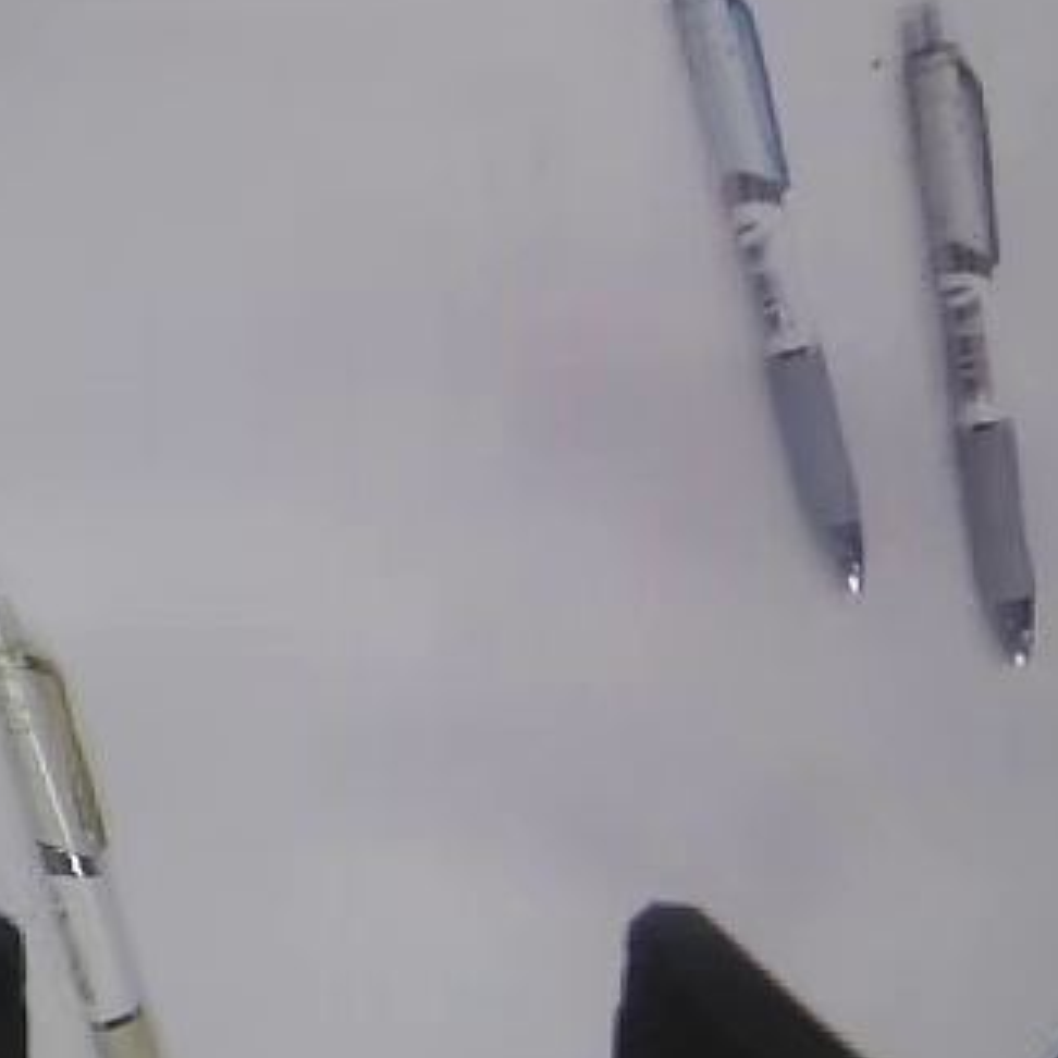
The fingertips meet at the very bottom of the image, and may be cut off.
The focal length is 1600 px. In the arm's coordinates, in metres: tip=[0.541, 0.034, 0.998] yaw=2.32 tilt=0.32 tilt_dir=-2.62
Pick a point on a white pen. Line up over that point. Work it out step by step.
White pen: at (951, 132)
Spot straight below the gripper: (233, 686)
Gap right in the picture ~ 0.156 m
Gap up in the picture ~ 0.122 m
Picture right, in the arm's axes = (cos(yaw), sin(yaw)) = (cos(2.32), sin(2.32)) = (-0.681, 0.732)
Picture up, in the arm's axes = (-sin(yaw), cos(yaw)) = (-0.732, -0.681)
Move = gap right * picture right + gap up * picture up = 0.156 * (-0.681, 0.732) + 0.122 * (-0.732, -0.681) = (-0.196, 0.031) m
Goal = tip + move = (0.541, 0.034) + (-0.196, 0.031) = (0.345, 0.065) m
Distance to move = sqrt((-0.196)**2 + 0.031**2) = 0.198 m
Lined up to begin with (within 0.02 m)? 0.198 >= 0.02, so no
